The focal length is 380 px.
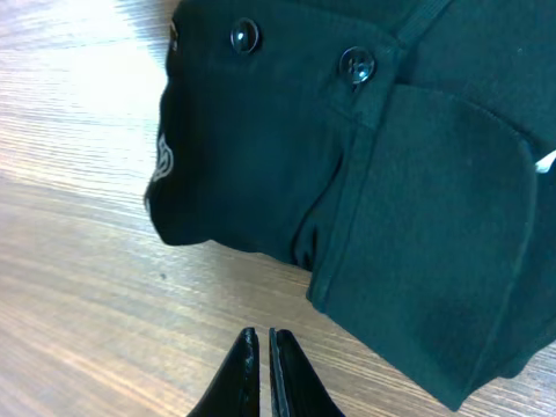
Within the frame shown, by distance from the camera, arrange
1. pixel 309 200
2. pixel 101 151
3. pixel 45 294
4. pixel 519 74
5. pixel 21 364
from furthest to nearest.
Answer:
pixel 21 364 → pixel 45 294 → pixel 101 151 → pixel 309 200 → pixel 519 74

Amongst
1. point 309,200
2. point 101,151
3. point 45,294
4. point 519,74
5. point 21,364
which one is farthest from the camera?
point 21,364

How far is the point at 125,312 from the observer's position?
0.267m

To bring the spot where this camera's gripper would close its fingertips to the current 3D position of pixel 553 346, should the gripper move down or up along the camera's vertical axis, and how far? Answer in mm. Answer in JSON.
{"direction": "down", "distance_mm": 24}

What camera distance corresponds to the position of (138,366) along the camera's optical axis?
0.268 metres

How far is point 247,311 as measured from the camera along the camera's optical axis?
0.223 meters

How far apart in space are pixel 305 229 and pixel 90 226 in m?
0.185

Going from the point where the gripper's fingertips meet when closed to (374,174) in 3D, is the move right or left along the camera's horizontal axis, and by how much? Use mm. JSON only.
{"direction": "right", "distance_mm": 38}

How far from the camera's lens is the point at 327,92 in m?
0.144

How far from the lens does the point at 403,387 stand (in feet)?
0.622

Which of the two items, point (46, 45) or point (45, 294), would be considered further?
point (45, 294)

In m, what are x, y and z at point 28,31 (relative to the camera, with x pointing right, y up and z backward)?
(-0.185, 0.131, -0.272)

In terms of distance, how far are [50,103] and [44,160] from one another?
0.142ft

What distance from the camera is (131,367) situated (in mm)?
272

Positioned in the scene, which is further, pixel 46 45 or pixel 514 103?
pixel 46 45

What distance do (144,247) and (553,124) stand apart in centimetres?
22.7

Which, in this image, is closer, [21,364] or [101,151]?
[101,151]

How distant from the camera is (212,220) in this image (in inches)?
7.00

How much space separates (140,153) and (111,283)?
0.324 ft

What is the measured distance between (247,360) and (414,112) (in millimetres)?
102

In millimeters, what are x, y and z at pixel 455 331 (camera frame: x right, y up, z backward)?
(65, -45, -137)

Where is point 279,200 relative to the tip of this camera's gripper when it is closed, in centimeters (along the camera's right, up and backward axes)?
(0.2, 3.8, -6.7)

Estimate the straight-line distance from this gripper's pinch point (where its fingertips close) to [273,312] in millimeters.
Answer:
123

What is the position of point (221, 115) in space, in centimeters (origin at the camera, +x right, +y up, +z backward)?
(-2.5, 4.1, -16.6)

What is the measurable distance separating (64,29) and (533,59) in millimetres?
278

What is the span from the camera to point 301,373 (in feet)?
0.223

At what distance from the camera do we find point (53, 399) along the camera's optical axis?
12.54 inches
